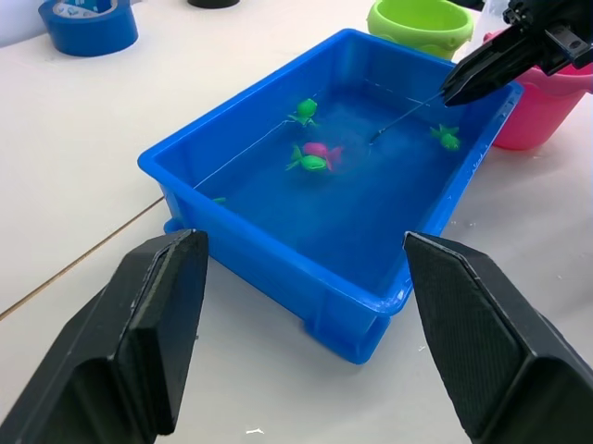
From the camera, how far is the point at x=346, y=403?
about 0.195 metres

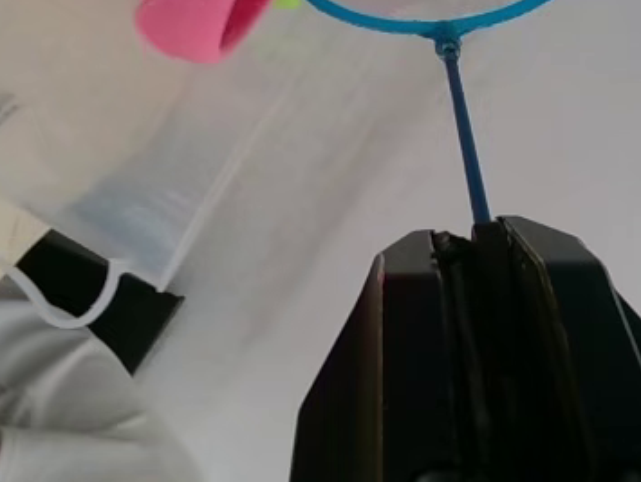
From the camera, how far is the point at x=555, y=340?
about 0.064 metres

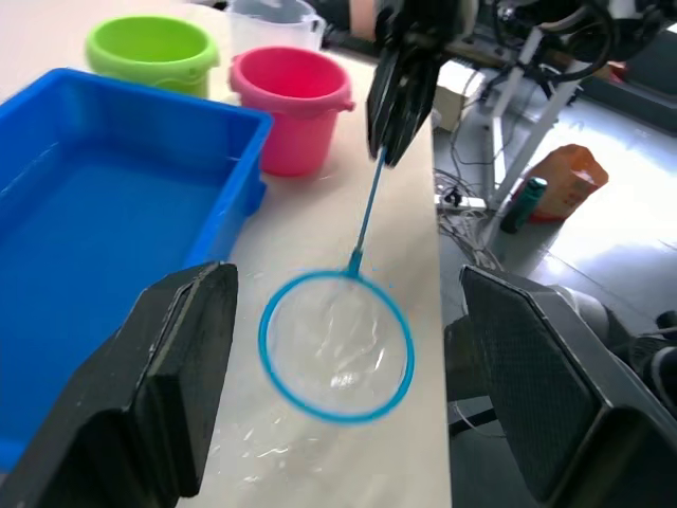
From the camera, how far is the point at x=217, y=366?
about 0.076 metres

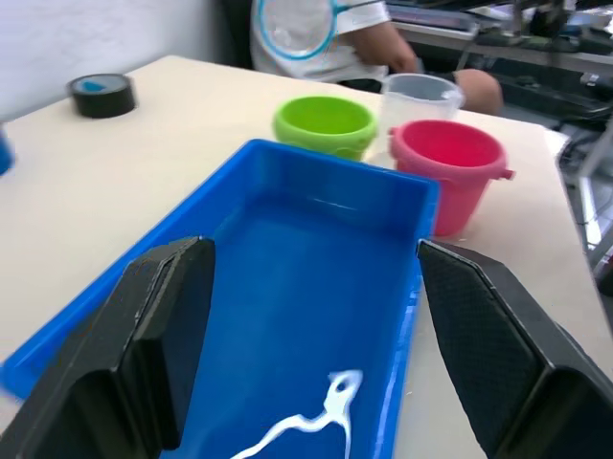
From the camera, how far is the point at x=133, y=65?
about 0.741 metres

